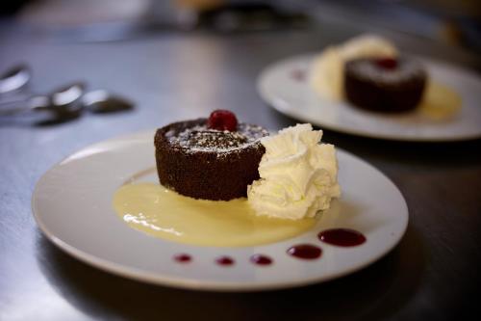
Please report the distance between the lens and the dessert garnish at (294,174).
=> 582 mm
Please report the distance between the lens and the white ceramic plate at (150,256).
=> 520 mm
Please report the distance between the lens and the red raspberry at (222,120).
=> 633 mm
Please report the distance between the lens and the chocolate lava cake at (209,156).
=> 601 mm
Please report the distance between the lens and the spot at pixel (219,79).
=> 928 mm
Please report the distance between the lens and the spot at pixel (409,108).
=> 834 mm
